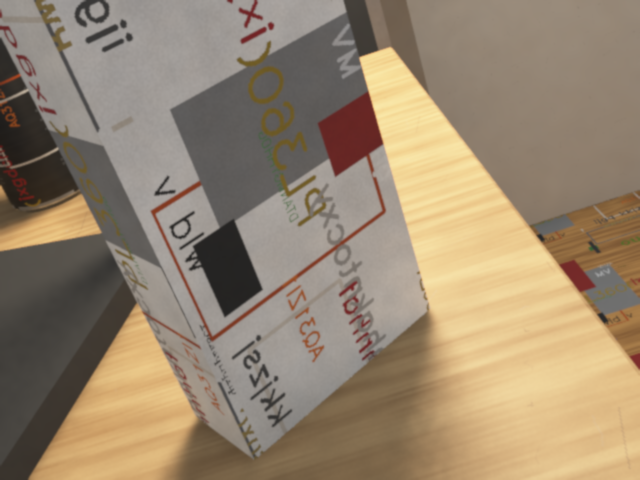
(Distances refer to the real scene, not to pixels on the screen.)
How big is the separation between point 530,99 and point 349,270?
1502mm

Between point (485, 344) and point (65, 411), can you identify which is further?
point (65, 411)

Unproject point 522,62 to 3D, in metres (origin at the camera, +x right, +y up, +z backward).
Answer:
(0.427, 0.374, -1.642)

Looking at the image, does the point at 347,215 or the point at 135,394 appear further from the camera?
the point at 135,394

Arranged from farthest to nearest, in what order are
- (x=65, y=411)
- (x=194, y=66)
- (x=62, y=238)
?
(x=62, y=238) → (x=65, y=411) → (x=194, y=66)

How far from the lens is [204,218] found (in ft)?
0.79

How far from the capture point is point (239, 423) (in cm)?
26.6

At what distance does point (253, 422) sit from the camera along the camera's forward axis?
0.887 ft

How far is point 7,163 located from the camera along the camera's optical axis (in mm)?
523

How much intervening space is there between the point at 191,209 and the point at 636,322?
4.554 ft

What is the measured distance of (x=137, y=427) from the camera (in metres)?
0.31

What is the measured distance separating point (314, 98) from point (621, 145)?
1.66m

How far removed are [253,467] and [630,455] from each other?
0.406ft

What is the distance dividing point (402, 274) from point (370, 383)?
4.4 cm

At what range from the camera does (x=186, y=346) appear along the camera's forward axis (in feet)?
0.85

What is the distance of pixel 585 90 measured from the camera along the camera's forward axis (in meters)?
1.69

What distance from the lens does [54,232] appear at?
0.51m

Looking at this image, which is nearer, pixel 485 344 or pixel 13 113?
pixel 485 344

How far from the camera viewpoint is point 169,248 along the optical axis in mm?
234

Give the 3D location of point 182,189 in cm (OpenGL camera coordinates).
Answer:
(-4.1, 1.5, -23.2)

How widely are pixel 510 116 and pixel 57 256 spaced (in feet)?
4.63

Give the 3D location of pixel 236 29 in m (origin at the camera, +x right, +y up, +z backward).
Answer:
(-0.025, 0.063, -0.232)

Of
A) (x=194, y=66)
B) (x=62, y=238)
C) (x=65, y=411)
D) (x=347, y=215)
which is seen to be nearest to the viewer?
(x=194, y=66)
